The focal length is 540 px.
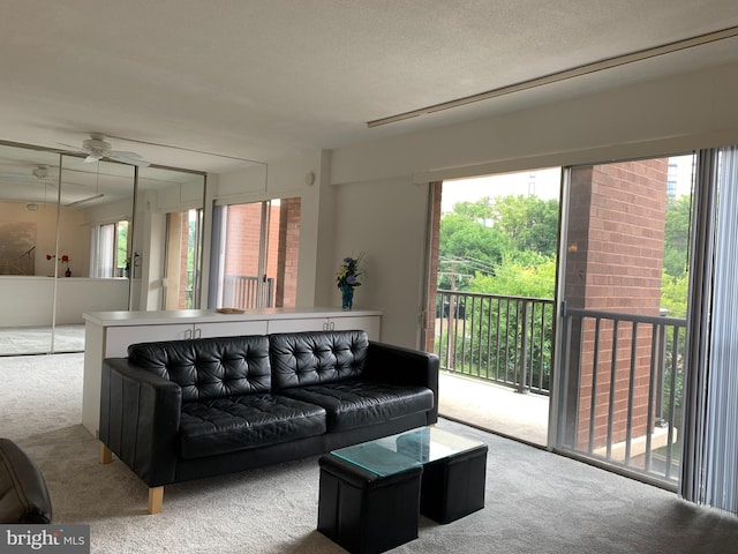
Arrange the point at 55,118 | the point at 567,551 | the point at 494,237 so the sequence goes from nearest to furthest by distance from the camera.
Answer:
1. the point at 567,551
2. the point at 55,118
3. the point at 494,237

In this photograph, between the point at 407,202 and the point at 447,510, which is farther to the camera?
the point at 407,202

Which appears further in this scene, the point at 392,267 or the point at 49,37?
the point at 392,267

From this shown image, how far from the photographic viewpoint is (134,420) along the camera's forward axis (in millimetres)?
2830

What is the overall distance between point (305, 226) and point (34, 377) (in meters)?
3.05

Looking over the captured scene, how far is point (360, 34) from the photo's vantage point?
9.56 ft

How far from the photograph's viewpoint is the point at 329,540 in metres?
2.50

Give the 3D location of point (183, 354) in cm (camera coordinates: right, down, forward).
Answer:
(-114, 48, 331)

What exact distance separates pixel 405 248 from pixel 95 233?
13.4 ft

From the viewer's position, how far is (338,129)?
5.03 m

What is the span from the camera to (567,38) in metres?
2.85

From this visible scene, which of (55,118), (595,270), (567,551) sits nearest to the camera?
(567,551)

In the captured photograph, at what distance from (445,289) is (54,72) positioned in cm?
452

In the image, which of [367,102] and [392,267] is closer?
[367,102]

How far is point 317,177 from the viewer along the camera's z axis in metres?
5.87

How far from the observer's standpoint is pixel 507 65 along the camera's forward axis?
128 inches

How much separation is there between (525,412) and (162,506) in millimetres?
3365

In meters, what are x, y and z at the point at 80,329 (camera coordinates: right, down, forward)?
(-3.55, 0.64, 6.61)

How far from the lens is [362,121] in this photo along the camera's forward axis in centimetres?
473

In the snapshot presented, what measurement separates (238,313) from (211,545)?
2074 mm

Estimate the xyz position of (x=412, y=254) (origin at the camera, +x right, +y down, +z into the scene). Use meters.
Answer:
(0.40, -0.21, 5.02)

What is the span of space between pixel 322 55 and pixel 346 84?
0.53 m

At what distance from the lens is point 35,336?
20.7 feet
